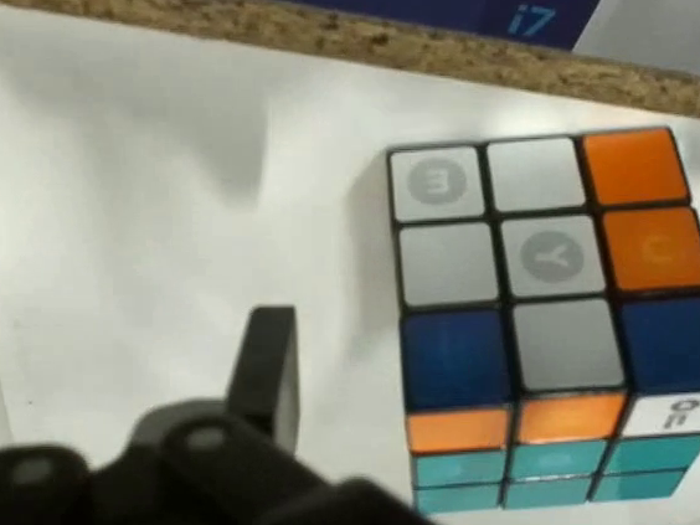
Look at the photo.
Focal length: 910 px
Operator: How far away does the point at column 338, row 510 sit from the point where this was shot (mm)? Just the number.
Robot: 91
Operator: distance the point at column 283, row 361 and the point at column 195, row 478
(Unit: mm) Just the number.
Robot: 33
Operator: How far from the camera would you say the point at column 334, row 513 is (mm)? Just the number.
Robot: 90
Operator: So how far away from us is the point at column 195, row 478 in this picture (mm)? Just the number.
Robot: 106
